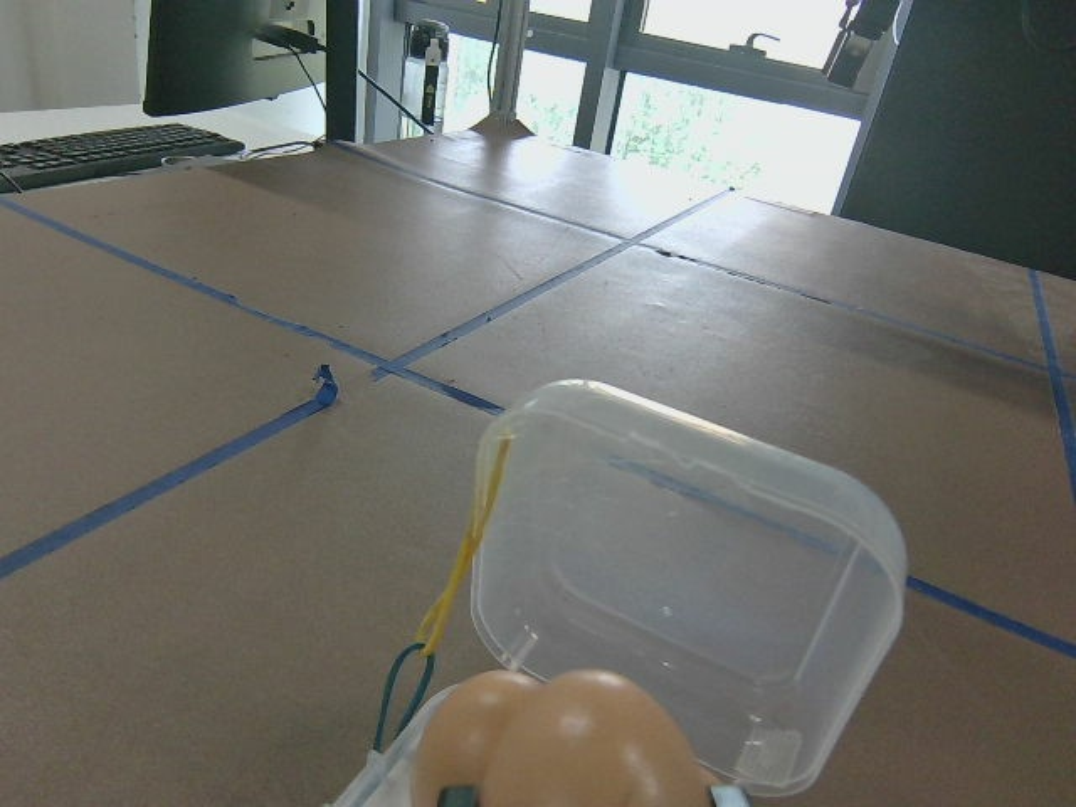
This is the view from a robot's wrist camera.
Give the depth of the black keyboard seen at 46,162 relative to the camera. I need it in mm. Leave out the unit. 991
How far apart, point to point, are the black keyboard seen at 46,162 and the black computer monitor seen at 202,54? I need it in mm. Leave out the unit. 327
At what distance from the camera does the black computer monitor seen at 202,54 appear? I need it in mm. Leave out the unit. 822
